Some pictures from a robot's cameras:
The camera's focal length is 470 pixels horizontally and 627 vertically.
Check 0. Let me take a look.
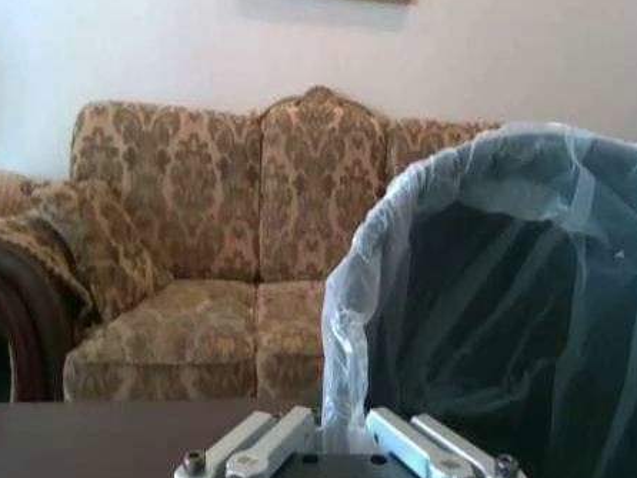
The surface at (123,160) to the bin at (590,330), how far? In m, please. 1.824
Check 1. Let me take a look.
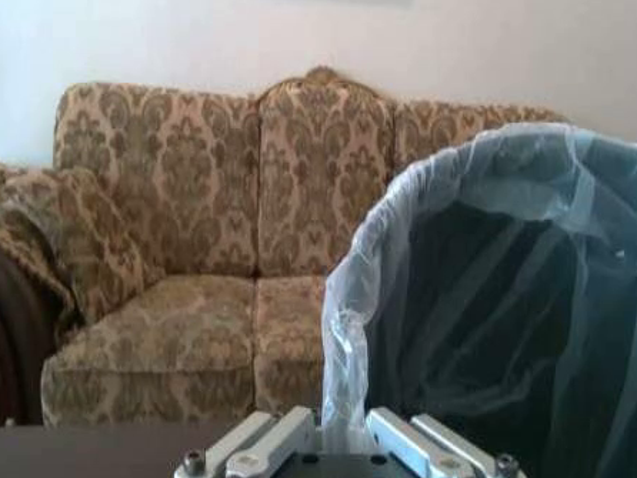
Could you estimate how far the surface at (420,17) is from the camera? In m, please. 2.099
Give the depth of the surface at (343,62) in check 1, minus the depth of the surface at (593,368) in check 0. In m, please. 1.781
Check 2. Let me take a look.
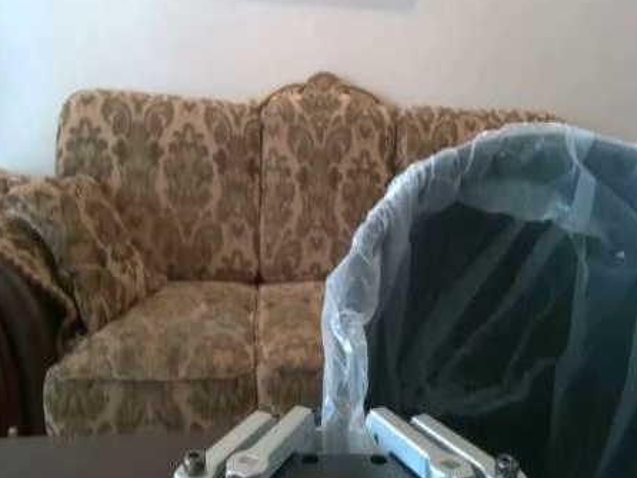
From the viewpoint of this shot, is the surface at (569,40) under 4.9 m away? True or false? True.
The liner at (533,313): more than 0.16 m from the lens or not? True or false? True.
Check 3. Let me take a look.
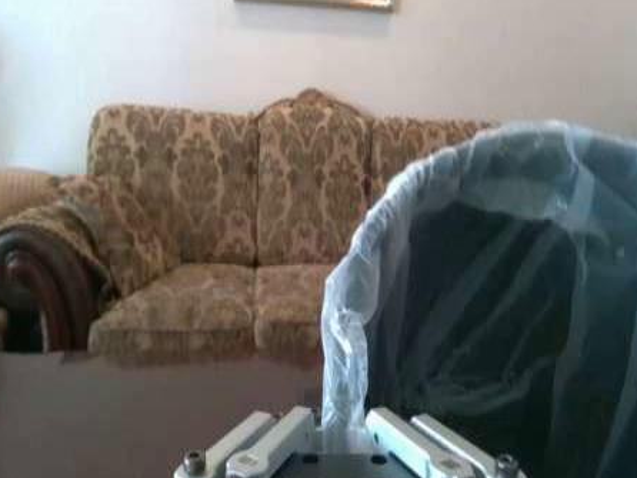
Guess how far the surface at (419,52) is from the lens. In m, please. 2.486
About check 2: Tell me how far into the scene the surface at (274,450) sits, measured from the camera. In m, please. 0.199
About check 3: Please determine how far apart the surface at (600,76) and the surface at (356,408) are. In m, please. 2.966
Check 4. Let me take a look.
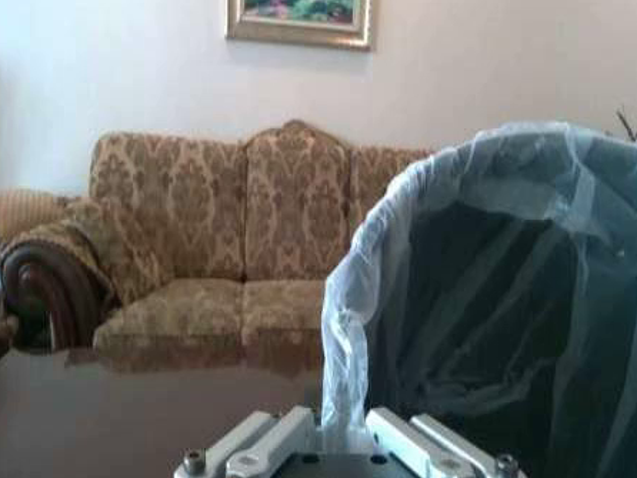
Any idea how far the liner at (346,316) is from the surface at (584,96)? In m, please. 3.206
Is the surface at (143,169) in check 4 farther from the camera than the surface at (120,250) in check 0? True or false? True.
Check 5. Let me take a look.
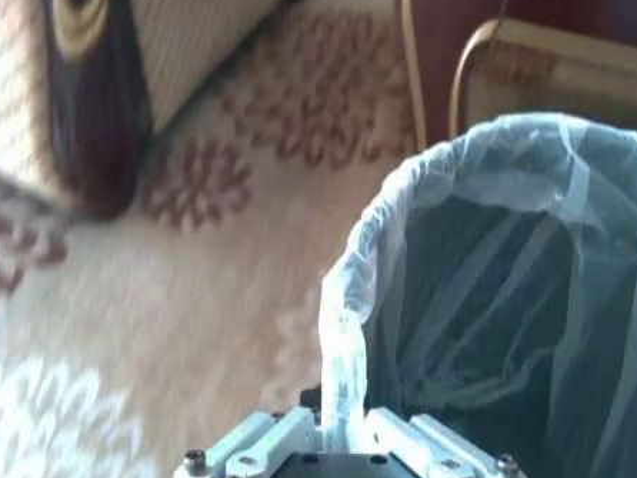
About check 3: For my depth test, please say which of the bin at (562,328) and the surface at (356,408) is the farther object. bin at (562,328)
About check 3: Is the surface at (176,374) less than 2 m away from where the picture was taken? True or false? True.
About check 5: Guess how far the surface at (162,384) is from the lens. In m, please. 0.588
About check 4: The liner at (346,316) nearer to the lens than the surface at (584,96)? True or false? True.
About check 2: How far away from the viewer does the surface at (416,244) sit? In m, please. 0.288
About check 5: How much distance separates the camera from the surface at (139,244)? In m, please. 0.740
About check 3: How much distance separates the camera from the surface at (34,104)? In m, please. 2.259
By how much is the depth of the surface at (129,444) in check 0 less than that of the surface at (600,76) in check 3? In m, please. 1.810
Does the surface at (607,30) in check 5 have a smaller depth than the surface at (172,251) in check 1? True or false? True.
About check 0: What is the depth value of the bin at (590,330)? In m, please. 0.295
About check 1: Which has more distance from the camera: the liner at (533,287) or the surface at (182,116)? surface at (182,116)
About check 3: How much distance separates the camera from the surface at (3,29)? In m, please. 2.203
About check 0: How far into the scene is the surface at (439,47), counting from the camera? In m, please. 2.268
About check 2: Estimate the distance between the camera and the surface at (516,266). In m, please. 0.298
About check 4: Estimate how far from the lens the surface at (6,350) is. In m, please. 1.716
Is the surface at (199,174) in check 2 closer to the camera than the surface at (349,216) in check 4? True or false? True.
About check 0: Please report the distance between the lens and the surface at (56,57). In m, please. 2.043
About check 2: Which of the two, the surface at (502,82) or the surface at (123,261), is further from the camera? surface at (502,82)
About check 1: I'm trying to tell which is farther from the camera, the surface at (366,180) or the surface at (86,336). surface at (366,180)
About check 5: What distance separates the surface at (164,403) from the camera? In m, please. 0.573
